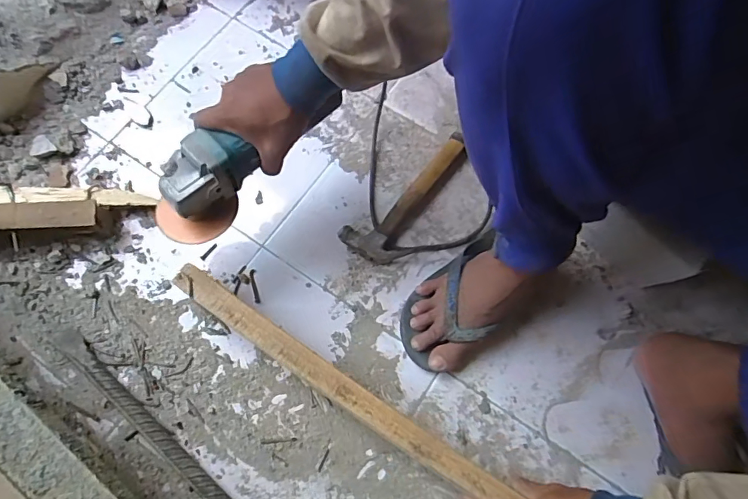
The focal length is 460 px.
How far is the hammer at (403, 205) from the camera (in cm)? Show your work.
Edge pixels: (343, 244), (463, 141)
Actual size across the line of sight ≈ 23.0 cm
Size in the image = √((463 − 343)² + (244 − 141)²) = 158 px
Distance from the camera = focal length × actual size ÷ size in the image = 460 × 23.0 ÷ 158 = 67.0 cm
